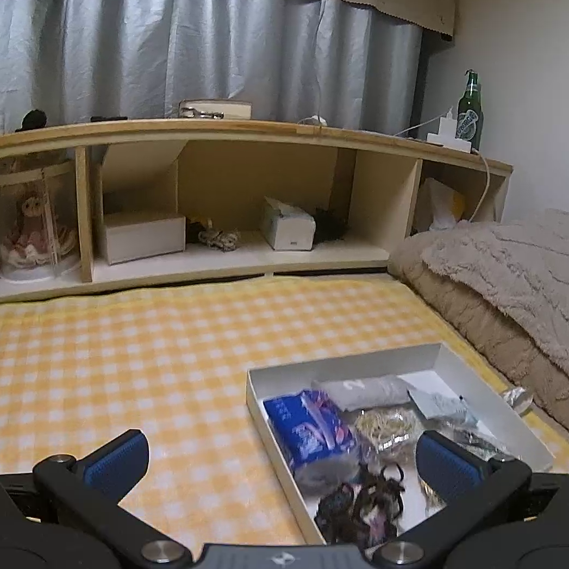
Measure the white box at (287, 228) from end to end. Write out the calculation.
Physical size ~ 10.2 cm
Opposite edges: (284, 250), (291, 205)
Size in the image = sqrt((291 - 284)**2 + (250 - 205)**2) = 46 px
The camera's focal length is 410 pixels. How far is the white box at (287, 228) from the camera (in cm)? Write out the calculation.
Depth = focal length * physical size / size in the image = 410 * 10.2 / 46 = 90.9 cm
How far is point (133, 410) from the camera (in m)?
0.47
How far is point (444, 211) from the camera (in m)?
1.00
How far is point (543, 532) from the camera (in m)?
0.06
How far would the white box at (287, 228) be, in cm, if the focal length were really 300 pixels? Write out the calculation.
Depth = focal length * physical size / size in the image = 300 * 10.2 / 46 = 66.5 cm
